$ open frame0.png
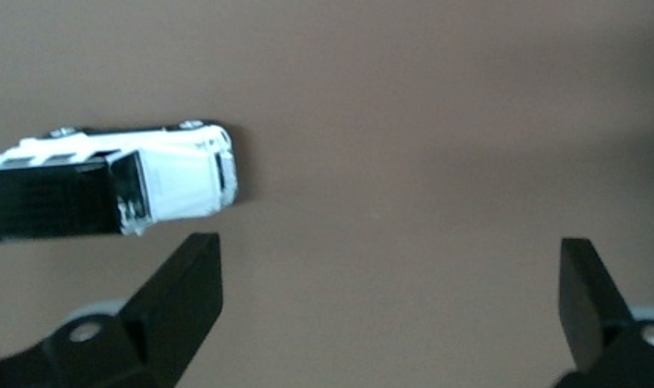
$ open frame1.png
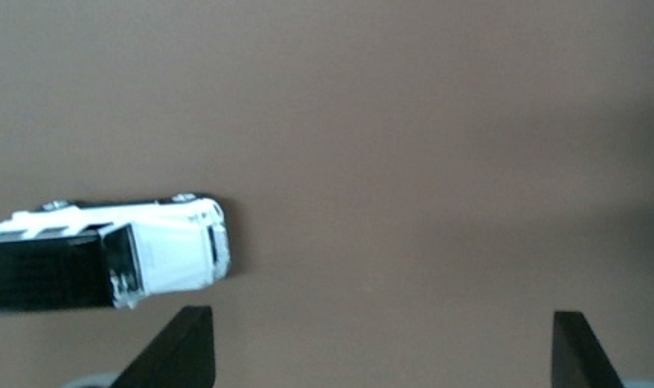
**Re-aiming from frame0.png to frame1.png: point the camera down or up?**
Up.

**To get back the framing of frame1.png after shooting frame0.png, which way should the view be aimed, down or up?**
Up.

